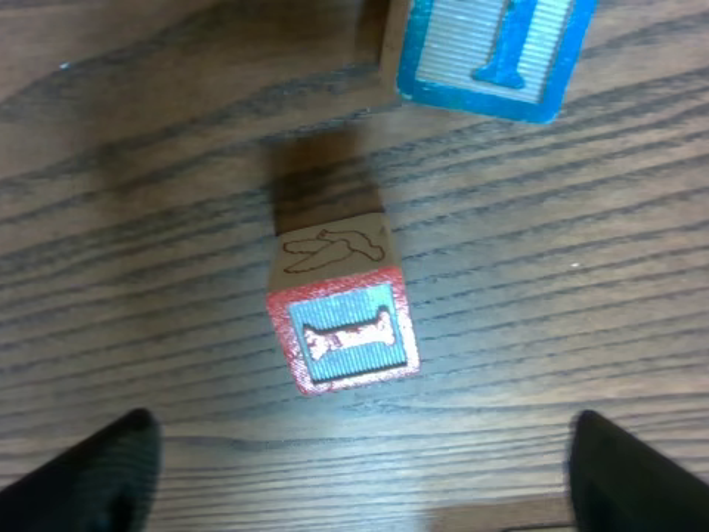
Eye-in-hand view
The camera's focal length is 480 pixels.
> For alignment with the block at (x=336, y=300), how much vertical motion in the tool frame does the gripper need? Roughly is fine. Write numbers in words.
Up by twenty millimetres.
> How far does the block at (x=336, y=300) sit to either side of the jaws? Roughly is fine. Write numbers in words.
Left by three millimetres.
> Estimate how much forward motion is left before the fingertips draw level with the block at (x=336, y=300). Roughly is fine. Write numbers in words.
Nineteen millimetres.
